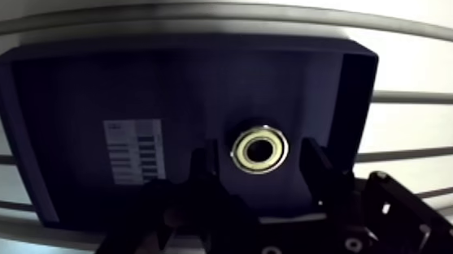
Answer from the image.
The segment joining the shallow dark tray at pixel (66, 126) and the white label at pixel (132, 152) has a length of 4.6 centimeters.
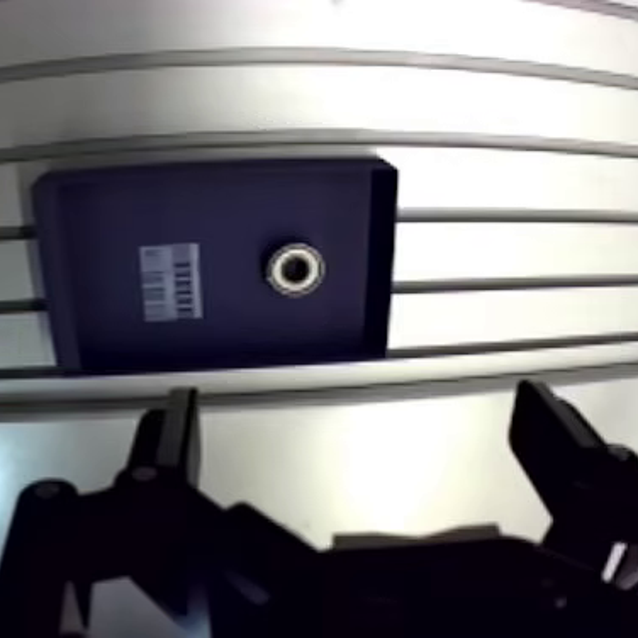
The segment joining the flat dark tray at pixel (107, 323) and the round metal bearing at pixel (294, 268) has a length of 12.3 centimeters.
